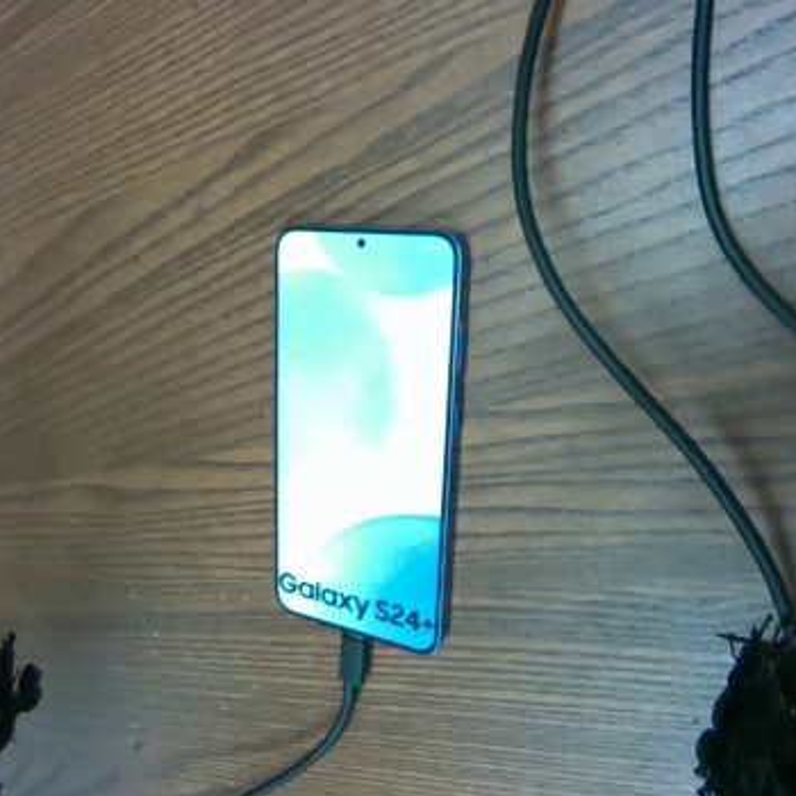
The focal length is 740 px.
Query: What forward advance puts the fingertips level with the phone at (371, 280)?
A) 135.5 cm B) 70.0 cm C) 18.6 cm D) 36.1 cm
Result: C) 18.6 cm
